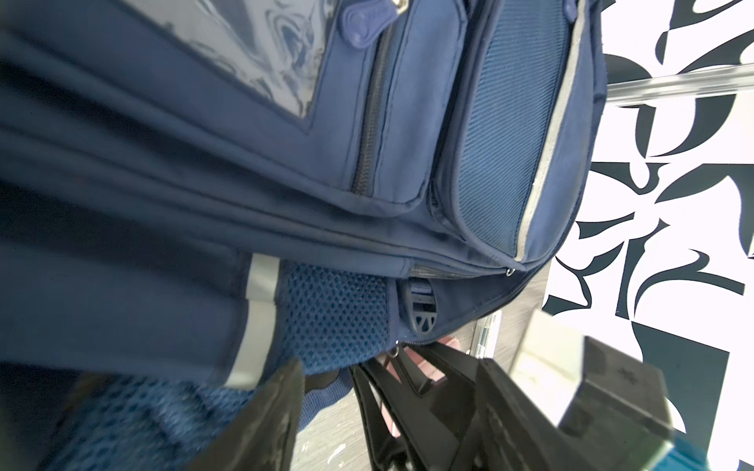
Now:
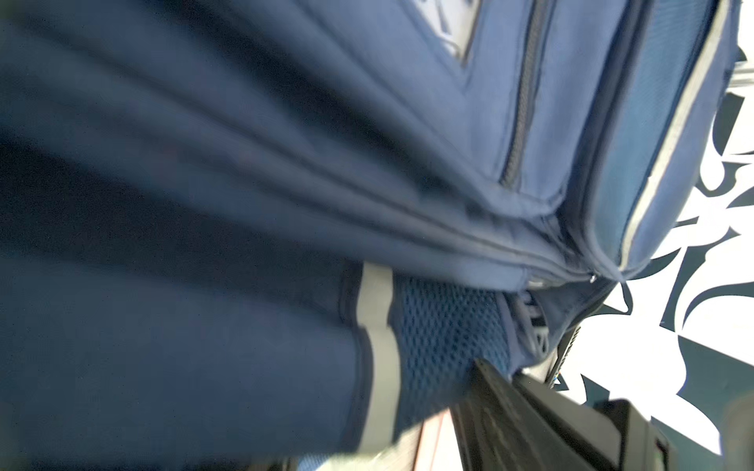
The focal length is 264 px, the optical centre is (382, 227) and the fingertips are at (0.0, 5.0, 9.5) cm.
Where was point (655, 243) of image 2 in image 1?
[556, 235]
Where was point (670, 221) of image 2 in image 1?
[564, 216]
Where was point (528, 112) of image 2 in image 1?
[376, 140]
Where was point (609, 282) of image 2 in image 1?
[523, 273]
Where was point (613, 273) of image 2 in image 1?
[510, 263]
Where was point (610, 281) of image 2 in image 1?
[520, 271]
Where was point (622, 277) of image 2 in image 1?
[524, 267]
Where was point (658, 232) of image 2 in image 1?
[556, 226]
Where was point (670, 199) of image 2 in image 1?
[561, 198]
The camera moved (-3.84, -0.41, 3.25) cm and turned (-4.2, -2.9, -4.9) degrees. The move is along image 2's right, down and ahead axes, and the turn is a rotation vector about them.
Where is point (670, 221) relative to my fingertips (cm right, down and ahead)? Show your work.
Same point in image 1: (564, 216)
Lens distortion: small
Corrected for the turn = (564, 216) rotated by (4.2, 2.9, 4.9) degrees = (586, 213)
Disparity in x = 586 - 670 = -84 px
Pixels from centre = 586 - 382 = 204 px
Depth = (focal length * move right - pixels from centre * move ahead) / disparity = (264 * (-3.84) - 204 * 3.25) / (-84) = (-1013.76 - 663) / (-84) = -1676.76 / (-84) = 20.0 cm
Right of the camera = (x - centre x) * depth / focal length = (670 - 382) * 20.0 / 264 = 21.8 cm
Down from the camera = (y - centre y) * depth / focal length = (221 - 227) * 20.0 / 264 = -0.5 cm
Offset = (right, down, depth) - fingertips = (21.8, -0.5, 20.0) - (0.0, 5.0, 9.5) = (21.8, -5.5, 10.5) cm
If I closed now, would that point be between the fingertips? no
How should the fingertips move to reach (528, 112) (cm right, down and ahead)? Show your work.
Same point in image 1: (376, 140)
Lens distortion: small
Corrected for the turn = (376, 140) rotated by (4.2, 2.9, 4.9) degrees = (398, 118)
Disparity in x = 398 - 528 = -130 px
Pixels from centre = 398 - 382 = 16 px
Depth = (focal length * move right - pixels from centre * move ahead) / disparity = (264 * (-3.84) - 16 * 3.25) / (-130) = (-1013.76 - 52) / (-130) = -1065.76 / (-130) = 8.2 cm
Right of the camera ~ 4.5 cm
Down from the camera ~ -3.3 cm
Offset = (right, down, depth) - fingertips = (4.5, -3.3, 8.2) - (0.0, 5.0, 9.5) = (4.5, -8.3, -1.3) cm
If I closed now, would that point be between the fingertips? no
